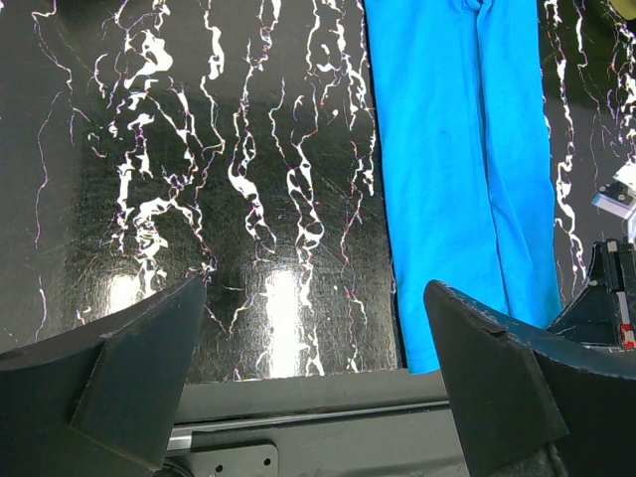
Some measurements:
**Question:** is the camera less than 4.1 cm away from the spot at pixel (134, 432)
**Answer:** No.

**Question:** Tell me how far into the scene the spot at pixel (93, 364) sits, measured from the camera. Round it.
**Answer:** The spot at pixel (93, 364) appears at a camera distance of 8 cm.

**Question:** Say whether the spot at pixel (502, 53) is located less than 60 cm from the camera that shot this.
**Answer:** Yes.

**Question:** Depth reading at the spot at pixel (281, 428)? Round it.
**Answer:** The spot at pixel (281, 428) sits 35 cm from the camera.

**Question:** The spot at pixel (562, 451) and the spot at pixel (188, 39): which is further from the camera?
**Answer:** Comparing how far the spot at pixel (562, 451) and the spot at pixel (188, 39) are from the camera, the farther is the spot at pixel (188, 39).

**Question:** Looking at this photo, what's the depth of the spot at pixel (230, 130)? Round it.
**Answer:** The z-distance from the camera to the spot at pixel (230, 130) is 36 cm.

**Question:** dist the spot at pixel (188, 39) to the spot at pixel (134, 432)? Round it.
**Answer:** The Euclidean distance from the spot at pixel (188, 39) to the spot at pixel (134, 432) measures 36 cm.

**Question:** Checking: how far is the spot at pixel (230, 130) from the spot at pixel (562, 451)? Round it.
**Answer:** The distance separating the spot at pixel (230, 130) and the spot at pixel (562, 451) is roughly 35 cm.

